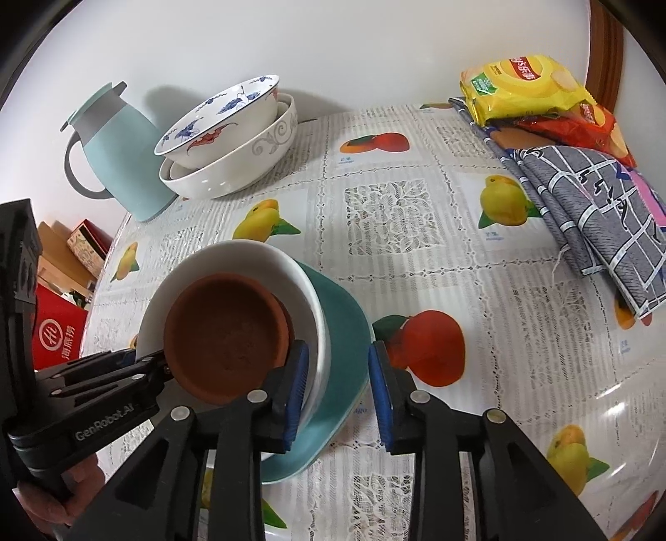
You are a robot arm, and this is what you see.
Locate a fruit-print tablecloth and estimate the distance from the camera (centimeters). <416, 232>, 20.2 cm
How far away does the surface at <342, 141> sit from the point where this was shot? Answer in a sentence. I'd say 28.9 cm.
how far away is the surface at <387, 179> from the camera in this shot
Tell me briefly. 23.6 cm, roughly.
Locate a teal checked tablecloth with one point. I can't answer that: there isn't a teal checked tablecloth in the photo.
